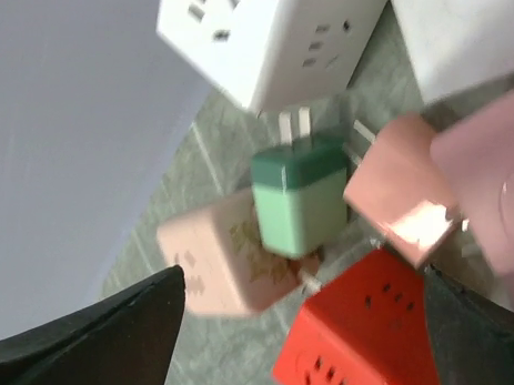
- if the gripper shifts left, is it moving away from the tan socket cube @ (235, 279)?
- no
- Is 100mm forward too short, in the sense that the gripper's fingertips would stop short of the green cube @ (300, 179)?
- no
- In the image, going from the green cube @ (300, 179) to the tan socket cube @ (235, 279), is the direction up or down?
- down
